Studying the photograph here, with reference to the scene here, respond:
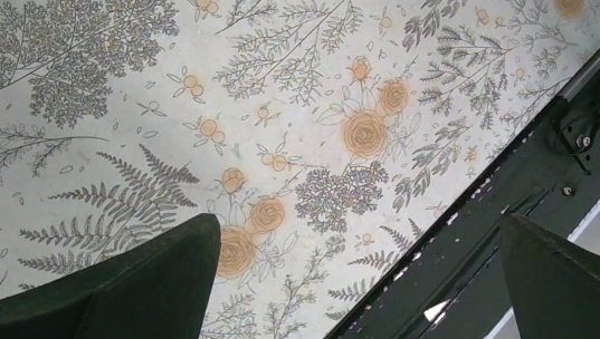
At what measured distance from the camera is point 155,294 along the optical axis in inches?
4.30

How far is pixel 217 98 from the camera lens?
0.378 m

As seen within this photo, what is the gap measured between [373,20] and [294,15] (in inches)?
2.70

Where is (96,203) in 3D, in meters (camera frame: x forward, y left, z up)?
(0.366, 0.143, -0.024)

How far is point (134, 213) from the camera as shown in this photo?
0.373m

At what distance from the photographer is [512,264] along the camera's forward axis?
0.431 ft

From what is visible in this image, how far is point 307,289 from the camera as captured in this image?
41.1 centimetres

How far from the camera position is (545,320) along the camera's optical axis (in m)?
0.106

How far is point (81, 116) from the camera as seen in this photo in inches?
14.10

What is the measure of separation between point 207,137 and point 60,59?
0.359 ft

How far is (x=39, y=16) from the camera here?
0.346 metres

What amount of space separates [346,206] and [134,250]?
30.7 cm

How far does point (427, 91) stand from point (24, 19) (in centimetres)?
30.8

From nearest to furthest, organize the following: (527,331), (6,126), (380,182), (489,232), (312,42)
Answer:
(527,331) < (6,126) < (312,42) < (380,182) < (489,232)

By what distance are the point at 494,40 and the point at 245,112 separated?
243mm

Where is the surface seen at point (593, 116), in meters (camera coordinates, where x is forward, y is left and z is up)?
(0.455, -0.302, 0.055)

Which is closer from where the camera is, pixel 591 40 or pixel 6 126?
pixel 6 126

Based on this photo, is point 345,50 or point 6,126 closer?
point 6,126

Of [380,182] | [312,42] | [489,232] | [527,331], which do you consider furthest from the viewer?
[489,232]

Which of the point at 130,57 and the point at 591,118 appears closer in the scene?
the point at 130,57

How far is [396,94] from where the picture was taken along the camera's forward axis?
1.355ft

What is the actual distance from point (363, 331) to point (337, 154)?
0.161 meters

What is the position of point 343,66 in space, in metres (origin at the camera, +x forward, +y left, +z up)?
(0.400, -0.037, 0.087)
